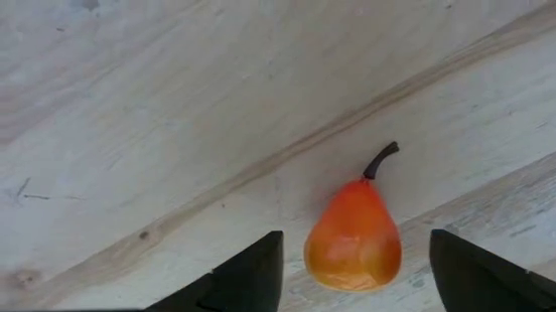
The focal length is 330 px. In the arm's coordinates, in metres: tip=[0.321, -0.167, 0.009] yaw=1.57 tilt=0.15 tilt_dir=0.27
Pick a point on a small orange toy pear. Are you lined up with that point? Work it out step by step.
Small orange toy pear: pixel (353, 239)
Where the gripper would land: (355, 241)
Error right in the image: about -0.002 m
Error up in the image: about 0.007 m
Image right, in the arm's axes = (cos(yaw), sin(yaw)) = (cos(1.57), sin(1.57)) = (0.001, 1.000)
Image up, in the arm's axes = (-sin(yaw), cos(yaw)) = (-1.000, 0.001)
Move = error right * image right + error up * image up = -0.002 * (0.001, 1.000) + 0.007 * (-1.000, 0.001) = (-0.007, -0.002) m
New position = tip + move = (0.321, -0.167) + (-0.007, -0.002) = (0.314, -0.169) m
Distance to move = sqrt((-0.007)^2 + (-0.002)^2) = 0.007 m
Lined up (within 0.02 m)? 0.007 < 0.02, so yes
